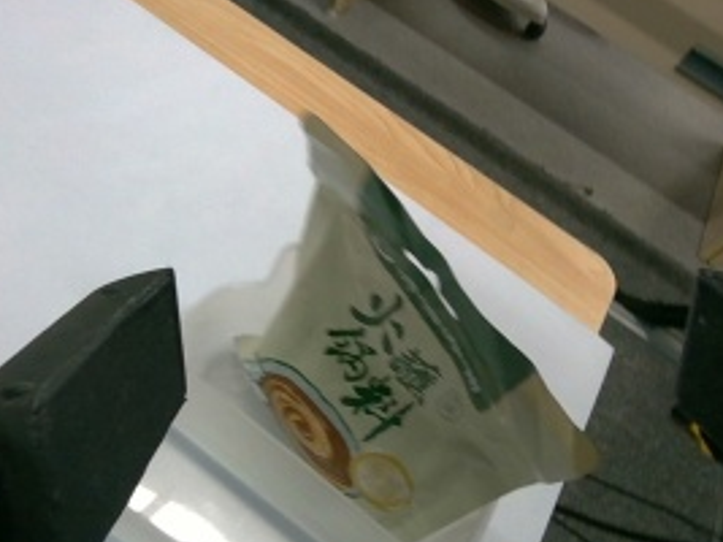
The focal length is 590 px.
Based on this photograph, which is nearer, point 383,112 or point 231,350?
point 231,350

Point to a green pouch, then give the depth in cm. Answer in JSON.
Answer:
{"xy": [396, 375], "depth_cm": 22.2}

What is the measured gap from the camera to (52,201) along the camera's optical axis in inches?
13.01

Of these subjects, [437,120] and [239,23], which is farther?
[437,120]

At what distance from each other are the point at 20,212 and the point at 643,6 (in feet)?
4.083

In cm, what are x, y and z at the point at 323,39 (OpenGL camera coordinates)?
(-9.5, 58.7, -147.7)

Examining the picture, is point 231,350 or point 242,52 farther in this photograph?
point 242,52

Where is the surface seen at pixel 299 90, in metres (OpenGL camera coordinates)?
(-0.049, 0.143, -0.465)

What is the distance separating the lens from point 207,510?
10.58 inches

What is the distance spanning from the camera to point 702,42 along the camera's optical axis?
1.146 metres

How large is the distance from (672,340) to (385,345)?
1202 mm

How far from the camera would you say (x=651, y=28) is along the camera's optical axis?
1.183m

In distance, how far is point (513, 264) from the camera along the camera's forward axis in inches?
16.92

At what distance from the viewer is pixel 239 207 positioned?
364 millimetres

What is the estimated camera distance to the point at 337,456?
0.243 m

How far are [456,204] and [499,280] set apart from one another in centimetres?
8.0

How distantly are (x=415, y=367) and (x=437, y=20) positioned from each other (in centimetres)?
164.5

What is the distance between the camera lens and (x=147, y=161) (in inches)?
14.31
